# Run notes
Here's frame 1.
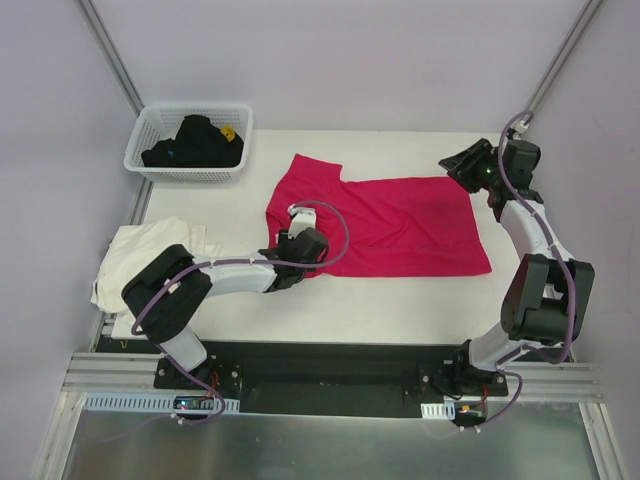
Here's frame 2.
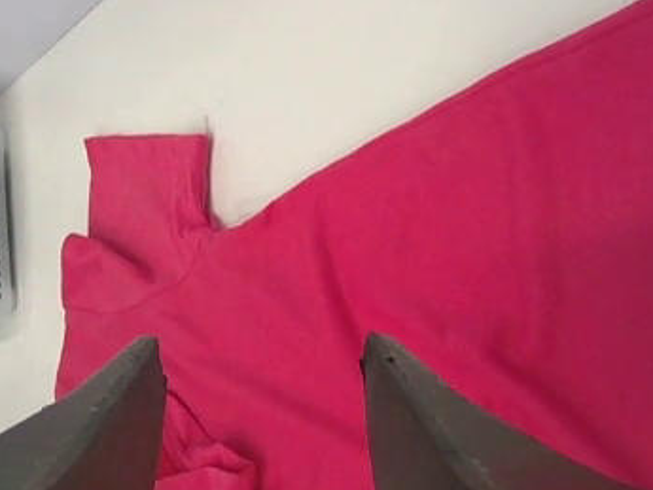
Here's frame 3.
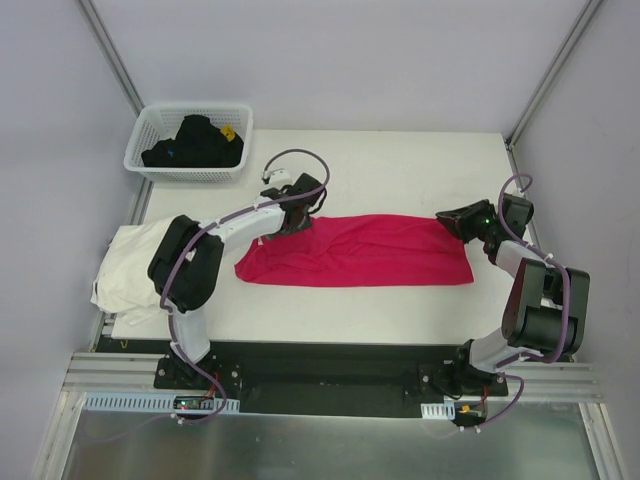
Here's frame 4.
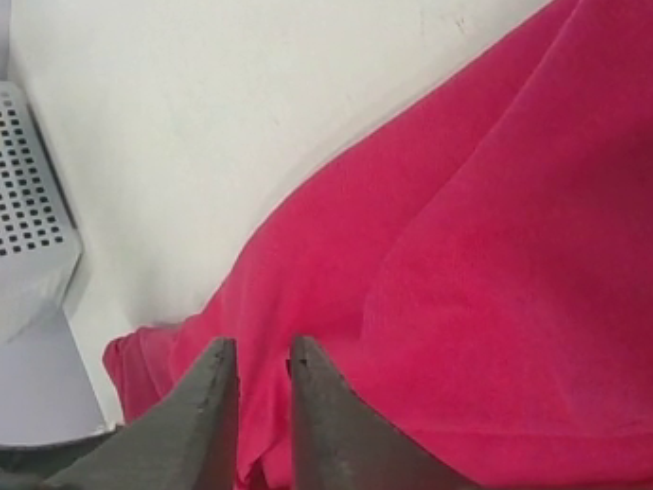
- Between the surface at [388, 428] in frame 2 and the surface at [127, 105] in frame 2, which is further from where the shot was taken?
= surface at [127, 105] in frame 2
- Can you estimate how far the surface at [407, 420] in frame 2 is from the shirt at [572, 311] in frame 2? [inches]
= 8.5
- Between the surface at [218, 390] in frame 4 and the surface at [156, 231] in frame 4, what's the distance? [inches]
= 15.7
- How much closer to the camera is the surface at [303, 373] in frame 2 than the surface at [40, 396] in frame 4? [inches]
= 21.2
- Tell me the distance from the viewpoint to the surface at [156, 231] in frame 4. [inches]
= 19.5
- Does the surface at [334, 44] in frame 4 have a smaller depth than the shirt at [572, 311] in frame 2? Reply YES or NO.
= YES
